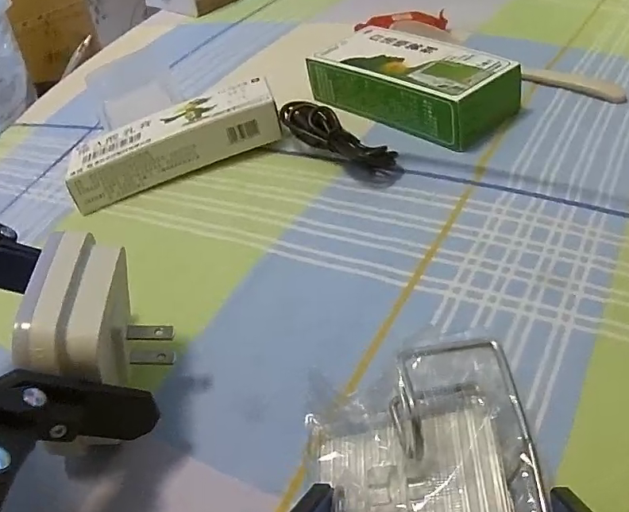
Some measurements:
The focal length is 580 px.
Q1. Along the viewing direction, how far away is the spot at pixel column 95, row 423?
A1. 6.7 in

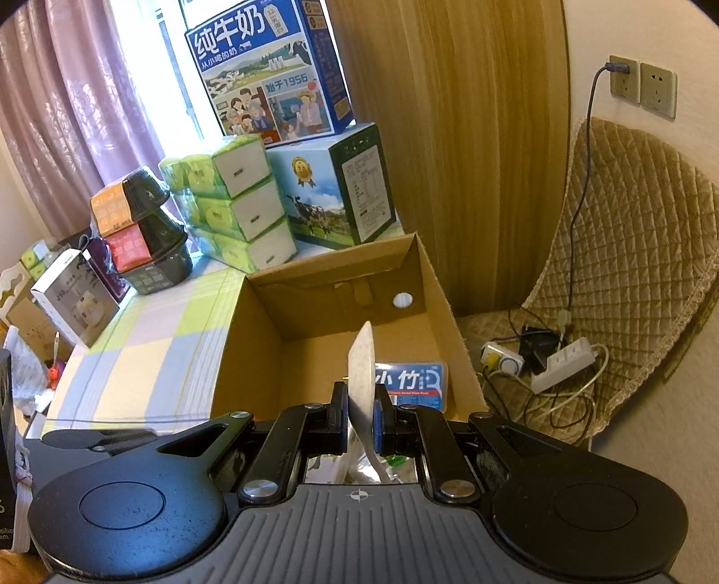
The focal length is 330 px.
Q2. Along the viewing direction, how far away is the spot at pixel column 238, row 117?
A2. 19.6 in

